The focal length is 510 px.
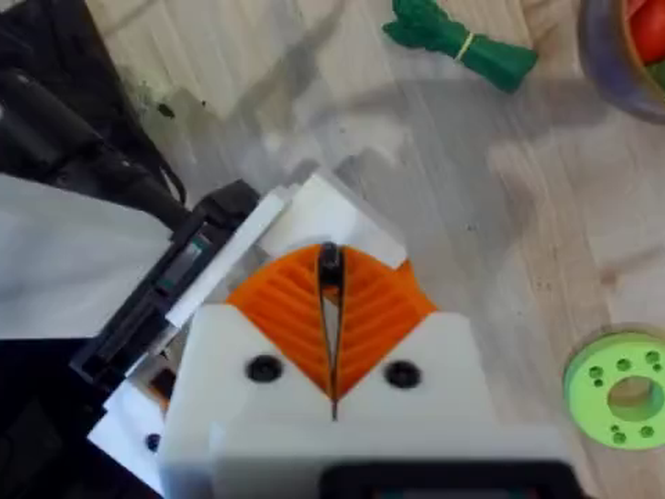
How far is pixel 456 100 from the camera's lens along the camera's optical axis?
0.357 m

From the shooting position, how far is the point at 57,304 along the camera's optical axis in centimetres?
18.4

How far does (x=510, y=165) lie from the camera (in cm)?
36.3

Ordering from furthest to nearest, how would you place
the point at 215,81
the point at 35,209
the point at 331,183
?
the point at 215,81
the point at 331,183
the point at 35,209

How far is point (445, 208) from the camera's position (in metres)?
0.378

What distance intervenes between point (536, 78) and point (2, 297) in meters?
0.334

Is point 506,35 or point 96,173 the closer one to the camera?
point 96,173

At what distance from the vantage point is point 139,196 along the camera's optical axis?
223mm

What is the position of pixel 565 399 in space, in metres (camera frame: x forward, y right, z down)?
(0.403, 0.183, 0.118)

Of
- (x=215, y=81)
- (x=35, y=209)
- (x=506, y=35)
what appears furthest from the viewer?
(x=215, y=81)

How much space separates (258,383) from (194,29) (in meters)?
0.323

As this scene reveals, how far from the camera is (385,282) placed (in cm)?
17.3

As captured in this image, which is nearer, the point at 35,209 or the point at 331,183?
the point at 35,209

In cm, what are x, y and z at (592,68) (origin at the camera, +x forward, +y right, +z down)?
(30.6, 15.6, -10.9)

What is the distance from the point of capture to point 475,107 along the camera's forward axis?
356mm

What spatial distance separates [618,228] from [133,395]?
33.3 cm

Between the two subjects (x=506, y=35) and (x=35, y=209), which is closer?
(x=35, y=209)

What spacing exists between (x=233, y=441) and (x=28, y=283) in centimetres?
10.9

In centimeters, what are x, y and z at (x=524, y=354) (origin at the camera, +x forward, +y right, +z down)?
(39.9, 14.9, 8.1)

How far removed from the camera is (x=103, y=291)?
19.5 centimetres

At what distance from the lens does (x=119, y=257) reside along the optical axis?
0.191 meters

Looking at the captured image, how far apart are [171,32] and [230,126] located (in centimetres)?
8.1

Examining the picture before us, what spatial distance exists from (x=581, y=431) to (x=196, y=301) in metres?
0.348
